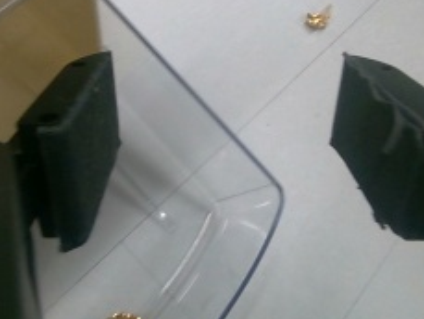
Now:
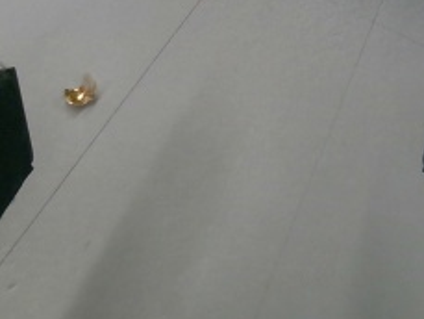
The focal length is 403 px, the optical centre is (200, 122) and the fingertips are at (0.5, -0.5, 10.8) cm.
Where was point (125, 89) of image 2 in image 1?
[345, 24]
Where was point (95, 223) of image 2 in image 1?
[322, 103]
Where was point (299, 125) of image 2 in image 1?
out of view
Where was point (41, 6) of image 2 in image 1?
out of view
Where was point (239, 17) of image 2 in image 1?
out of view
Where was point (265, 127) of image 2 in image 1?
out of view
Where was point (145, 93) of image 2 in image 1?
[360, 31]
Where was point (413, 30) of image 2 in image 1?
out of view
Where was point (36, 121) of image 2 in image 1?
[283, 29]
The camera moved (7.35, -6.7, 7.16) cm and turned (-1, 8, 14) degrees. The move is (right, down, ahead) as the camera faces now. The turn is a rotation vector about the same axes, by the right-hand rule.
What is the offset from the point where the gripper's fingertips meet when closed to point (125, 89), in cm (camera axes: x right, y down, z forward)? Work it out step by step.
In image 1: (345, 24)
Lens distortion: small
With the camera's turn undone = (345, 24) rotated by (1, -8, -14) degrees = (258, -4)
Parallax in x = 258 - 125 = 133 px
Pixels from centre = 258 - 200 = 58 px
Depth = (focal length * move right - pixels from centre * move ahead) / parallax = (403 * 7.35 - 58 * 7.16) / 133 = (2962.05 - 415.28) / 133 = 2546.77 / 133 = 19.1 cm
Right of the camera = (x - centre x) * depth / focal length = (125 - 200) * 19.1 / 403 = -3.6 cm
Down from the camera = (y - centre y) * depth / focal length = (89 - 122) * 19.1 / 403 = -1.6 cm
Offset = (right, down, depth) - fingertips = (-3.6, -1.6, 19.1) - (0.5, -0.5, 10.8) = (-4.1, -1.1, 8.3) cm
Between the fingers? no
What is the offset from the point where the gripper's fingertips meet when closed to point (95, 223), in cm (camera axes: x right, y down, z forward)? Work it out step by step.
In image 1: (322, 103)
Lens distortion: small
With the camera's turn undone = (322, 103) rotated by (1, -8, -14) degrees = (255, 75)
Parallax in x = 255 - 95 = 160 px
Pixels from centre = 255 - 200 = 55 px
Depth = (focal length * move right - pixels from centre * move ahead) / parallax = (403 * 7.35 - 55 * 7.16) / 160 = (2962.05 - 393.8) / 160 = 2568.25 / 160 = 16.1 cm
Right of the camera = (x - centre x) * depth / focal length = (95 - 200) * 16.1 / 403 = -4.2 cm
Down from the camera = (y - centre y) * depth / focal length = (223 - 122) * 16.1 / 403 = 4.0 cm
Offset = (right, down, depth) - fingertips = (-4.2, 4.0, 16.1) - (0.5, -0.5, 10.8) = (-4.7, 4.5, 5.3) cm
Between the fingers? no
